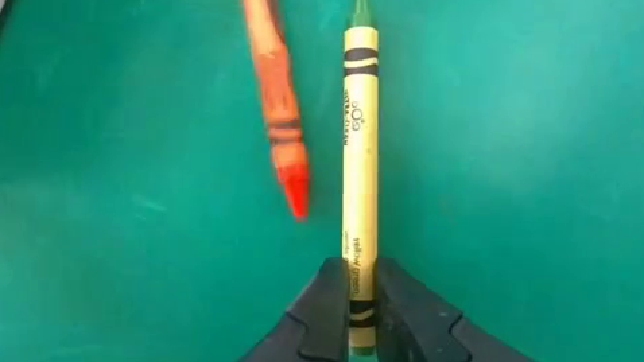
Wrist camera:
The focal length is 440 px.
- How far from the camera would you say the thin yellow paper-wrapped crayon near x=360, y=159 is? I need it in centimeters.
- Approx. 10.3 centimeters.
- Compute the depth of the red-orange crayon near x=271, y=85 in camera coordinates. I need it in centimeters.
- Approx. 11.3 centimeters.
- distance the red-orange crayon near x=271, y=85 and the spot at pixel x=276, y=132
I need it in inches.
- Approx. 0.5 inches.
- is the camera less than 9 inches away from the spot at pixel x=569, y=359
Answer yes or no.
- Yes.
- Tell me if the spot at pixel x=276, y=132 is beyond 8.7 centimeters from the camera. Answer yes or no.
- Yes.
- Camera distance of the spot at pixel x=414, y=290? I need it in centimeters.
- Approx. 8.5 centimeters.
